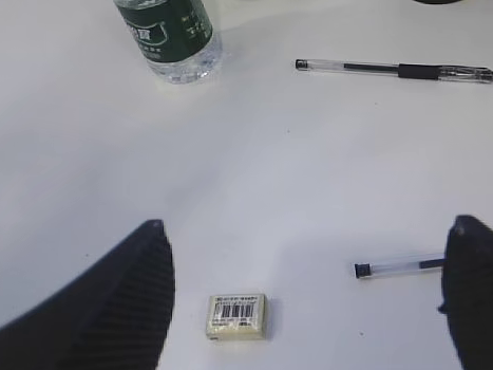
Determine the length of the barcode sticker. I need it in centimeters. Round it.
3 cm
